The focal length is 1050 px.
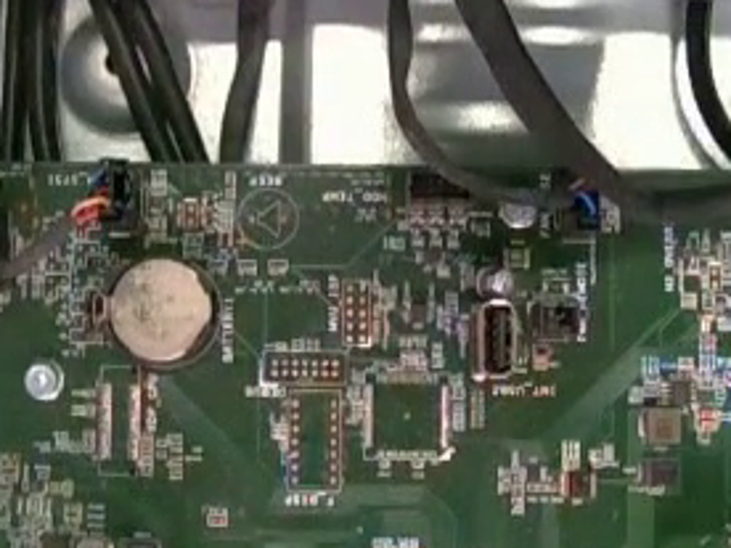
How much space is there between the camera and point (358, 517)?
0.21 metres

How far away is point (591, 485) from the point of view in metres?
0.21

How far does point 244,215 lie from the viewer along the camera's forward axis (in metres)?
0.21

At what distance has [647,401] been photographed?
0.690ft

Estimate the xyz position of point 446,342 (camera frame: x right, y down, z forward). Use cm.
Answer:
(1.6, 1.4, 21.2)

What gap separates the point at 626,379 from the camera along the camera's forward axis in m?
0.21

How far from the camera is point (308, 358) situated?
211 millimetres

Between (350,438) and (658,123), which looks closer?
(350,438)

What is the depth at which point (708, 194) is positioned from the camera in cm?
20.4

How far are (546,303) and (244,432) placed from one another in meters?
0.07

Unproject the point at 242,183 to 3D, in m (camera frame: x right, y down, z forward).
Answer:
(-0.025, -0.018, 0.215)

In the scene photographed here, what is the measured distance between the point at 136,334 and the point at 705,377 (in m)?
0.11

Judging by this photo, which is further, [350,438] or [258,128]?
[258,128]

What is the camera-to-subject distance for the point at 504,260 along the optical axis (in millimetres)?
214

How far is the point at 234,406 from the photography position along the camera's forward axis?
8.27 inches

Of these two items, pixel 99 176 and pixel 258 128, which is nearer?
pixel 99 176

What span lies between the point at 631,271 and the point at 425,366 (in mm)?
46

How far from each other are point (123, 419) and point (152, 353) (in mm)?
16

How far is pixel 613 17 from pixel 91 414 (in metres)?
0.14

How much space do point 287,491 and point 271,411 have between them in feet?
0.05

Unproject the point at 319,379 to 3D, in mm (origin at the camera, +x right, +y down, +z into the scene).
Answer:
(-9, 21, 211)
